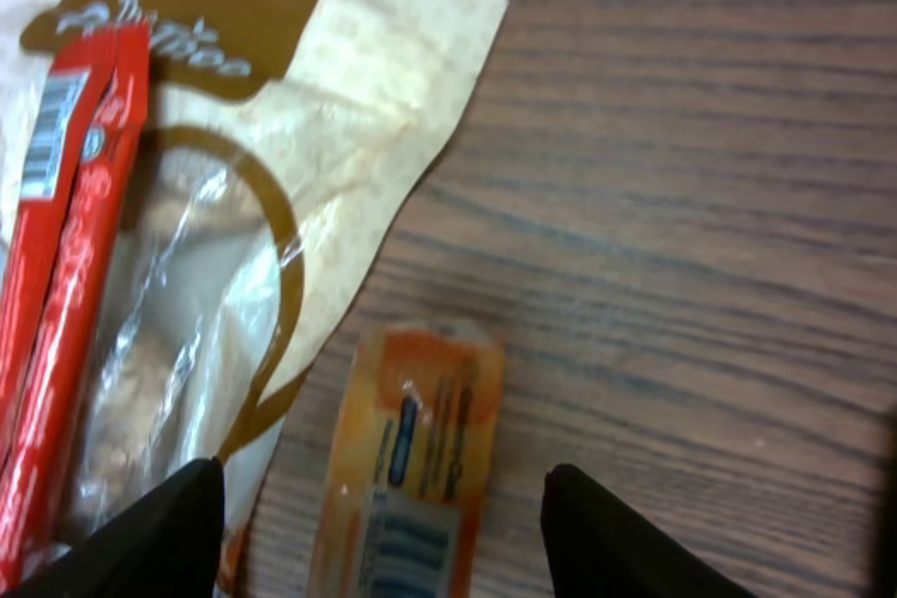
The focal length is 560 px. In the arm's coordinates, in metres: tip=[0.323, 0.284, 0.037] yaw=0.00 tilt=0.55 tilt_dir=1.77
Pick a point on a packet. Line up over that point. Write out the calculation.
Packet: pixel (406, 477)
Going straight down, the gripper lands at: (387, 491)
Offset right in the picture ≈ 0.004 m
Offset up in the picture ≈ 0.004 m
Picture right, in the arm's axes = (cos(yaw), sin(yaw)) = (cos(0.00), sin(0.00)) = (1.000, 0.000)
Picture up, in the arm's axes = (-sin(yaw), cos(yaw)) = (0.000, 1.000)
Move = offset right · picture right + offset up · picture up = 0.004 · (1.000, 0.000) + 0.004 · (0.000, 1.000) = (0.004, 0.004) m
New position = tip + move = (0.323, 0.284) + (0.004, 0.004) = (0.327, 0.288) m
Length of the move = √(0.004² + 0.004²) = 0.006 m
Lined up before the move (within 0.02 m)? 0.006 < 0.02, so yes
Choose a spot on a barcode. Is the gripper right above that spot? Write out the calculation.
Barcode: pixel (64, 84)
Going straight down, the gripper lands at: (387, 491)
Offset right in the picture ≈ -0.077 m
Offset up in the picture ≈ 0.084 m
Picture right, in the arm's axes = (cos(yaw), sin(yaw)) = (cos(0.00), sin(0.00)) = (1.000, 0.000)
Picture up, in the arm's axes = (-sin(yaw), cos(yaw)) = (0.000, 1.000)
Move = offset right · picture right + offset up · picture up = -0.077 · (1.000, 0.000) + 0.084 · (0.000, 1.000) = (-0.077, 0.084) m
New position = tip + move = (0.323, 0.284) + (-0.077, 0.084) = (0.246, 0.368) m
Length of the move = √((-0.077)² + 0.084²) = 0.114 m
Lined up (within 0.02 m)? 0.114 ≥ 0.02, so no
